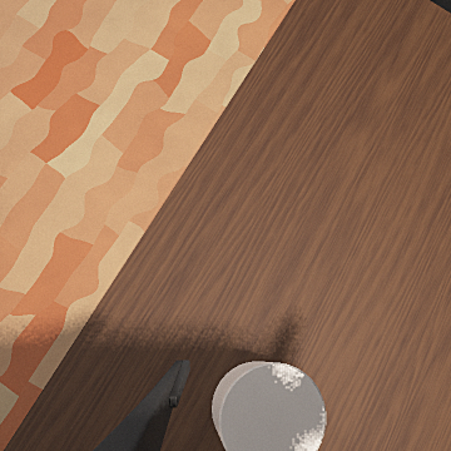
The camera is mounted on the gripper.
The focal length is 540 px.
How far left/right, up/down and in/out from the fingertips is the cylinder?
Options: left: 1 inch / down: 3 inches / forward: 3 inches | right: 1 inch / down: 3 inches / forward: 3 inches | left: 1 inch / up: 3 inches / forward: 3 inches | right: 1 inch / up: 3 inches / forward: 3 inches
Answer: left: 1 inch / down: 3 inches / forward: 3 inches
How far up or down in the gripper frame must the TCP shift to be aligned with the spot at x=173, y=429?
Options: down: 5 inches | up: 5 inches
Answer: down: 5 inches
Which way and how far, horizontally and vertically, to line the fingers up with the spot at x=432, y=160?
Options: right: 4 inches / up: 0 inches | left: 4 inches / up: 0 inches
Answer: right: 4 inches / up: 0 inches
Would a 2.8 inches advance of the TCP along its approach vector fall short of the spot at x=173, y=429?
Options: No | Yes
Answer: Yes
